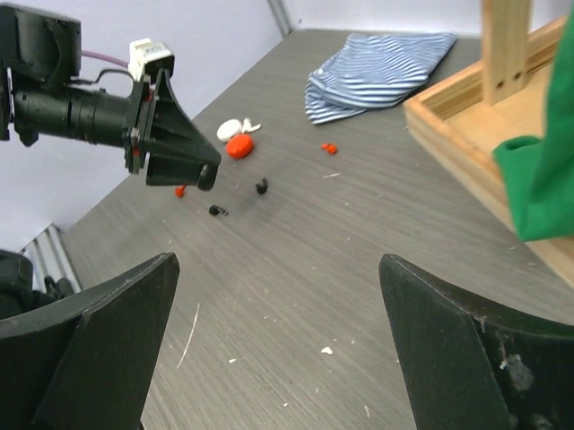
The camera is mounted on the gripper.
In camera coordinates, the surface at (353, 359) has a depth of 327 millimetres.
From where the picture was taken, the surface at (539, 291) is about 298 millimetres away.
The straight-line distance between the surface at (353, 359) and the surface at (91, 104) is 363 millimetres.
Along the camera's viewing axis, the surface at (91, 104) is 359 millimetres out.
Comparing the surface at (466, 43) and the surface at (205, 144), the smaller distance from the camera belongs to the surface at (205, 144).
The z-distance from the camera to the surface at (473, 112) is 443 millimetres.
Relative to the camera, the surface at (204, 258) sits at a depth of 492 millimetres.
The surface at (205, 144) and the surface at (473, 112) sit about 336 millimetres from each other.
